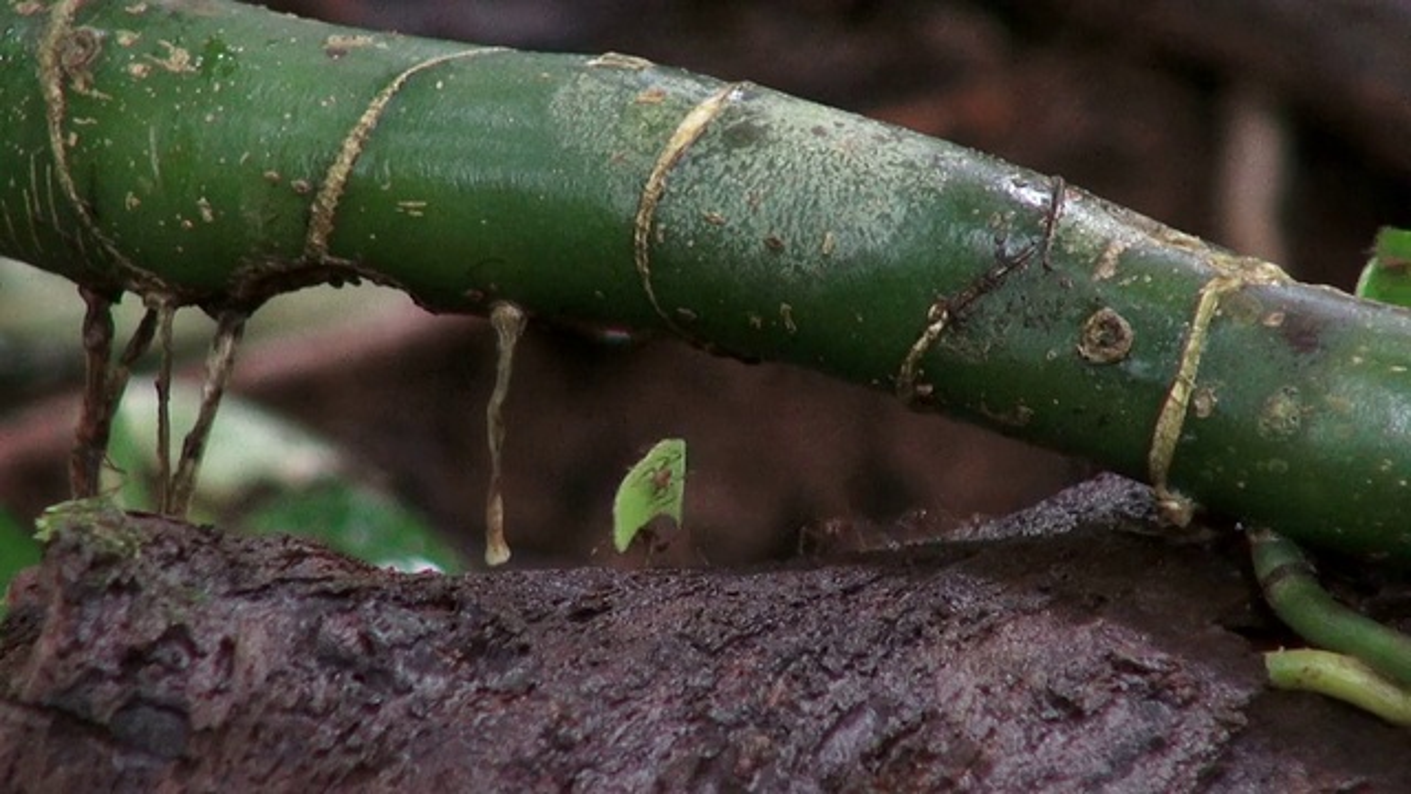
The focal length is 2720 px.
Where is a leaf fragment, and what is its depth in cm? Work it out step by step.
Location: (649, 490)
Edge pixels: (616, 545), (682, 440)
Size in pixels = sqrt((682 - 616)^2 + (545 - 440)^2) = 124 px
Physical size ≈ 1.4 cm
Depth = focal length * physical size / size in pixels = 2720 * 1.4 / 124 = 30.7 cm
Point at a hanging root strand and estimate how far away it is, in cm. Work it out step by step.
Location: (494, 424)
Edge pixels: (492, 565), (505, 303)
Size in pixels = sqrt((505 - 492)^2 + (565 - 303)^2) = 262 px
Physical size ≈ 2.9 cm
Depth = focal length * physical size / size in pixels = 2720 * 2.9 / 262 = 30.1 cm
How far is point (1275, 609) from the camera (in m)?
0.28
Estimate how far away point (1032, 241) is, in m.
0.29
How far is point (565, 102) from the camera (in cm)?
30.2
